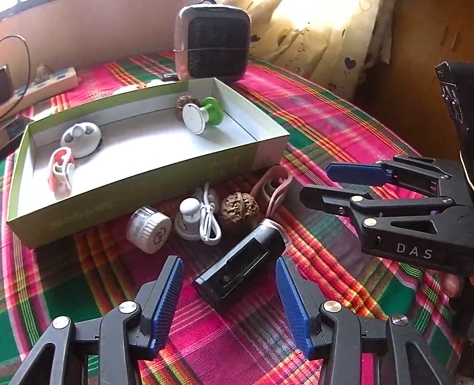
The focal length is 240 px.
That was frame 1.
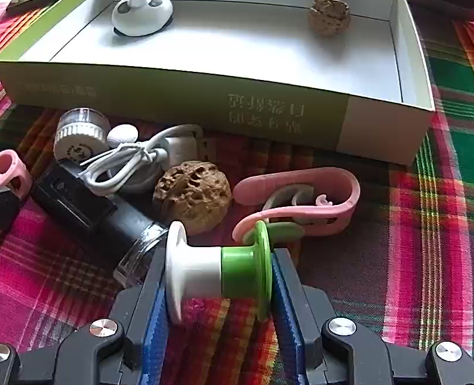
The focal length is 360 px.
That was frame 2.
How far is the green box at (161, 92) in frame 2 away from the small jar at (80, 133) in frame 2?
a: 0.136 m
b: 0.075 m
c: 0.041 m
c
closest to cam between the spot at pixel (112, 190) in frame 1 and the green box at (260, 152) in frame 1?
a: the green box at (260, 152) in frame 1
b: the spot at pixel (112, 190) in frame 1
b
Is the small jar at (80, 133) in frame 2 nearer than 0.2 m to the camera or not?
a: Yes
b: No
a
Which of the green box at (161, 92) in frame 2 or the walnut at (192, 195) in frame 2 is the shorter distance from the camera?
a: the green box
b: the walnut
b
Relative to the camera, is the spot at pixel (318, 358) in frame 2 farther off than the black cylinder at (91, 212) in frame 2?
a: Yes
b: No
b
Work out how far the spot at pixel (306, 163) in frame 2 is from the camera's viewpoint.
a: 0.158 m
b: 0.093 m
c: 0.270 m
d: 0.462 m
a
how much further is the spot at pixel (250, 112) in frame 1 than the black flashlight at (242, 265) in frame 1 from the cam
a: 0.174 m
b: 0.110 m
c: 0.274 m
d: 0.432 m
b
